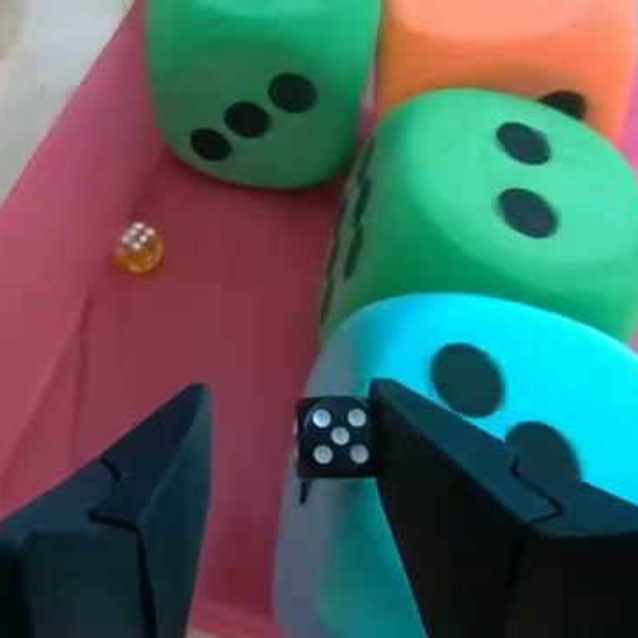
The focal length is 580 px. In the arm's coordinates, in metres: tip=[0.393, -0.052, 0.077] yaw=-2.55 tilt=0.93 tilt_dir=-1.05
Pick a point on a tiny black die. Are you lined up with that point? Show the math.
Tiny black die: pixel (337, 436)
Spot straight below the gripper: (302, 415)
Error right in the picture: about 0.006 m
Error up in the picture: about -0.005 m
Picture right, in the arm's axes = (cos(yaw), sin(yaw)) = (cos(-2.55), sin(-2.55)) = (-0.830, -0.558)
Picture up, in the arm's axes = (-sin(yaw), cos(yaw)) = (0.558, -0.830)
Move = error right * picture right + error up * picture up = 0.006 * (-0.830, -0.558) + (-0.005) * (0.558, -0.830) = (-0.008, 0.001) m
Target = tip + move = (0.393, -0.052) + (-0.008, 0.001) = (0.385, -0.051) m
Distance to move = sqrt((-0.008)^2 + 0.001^2) = 0.008 m
Lined up (within 0.02 m)? 0.008 < 0.02, so yes
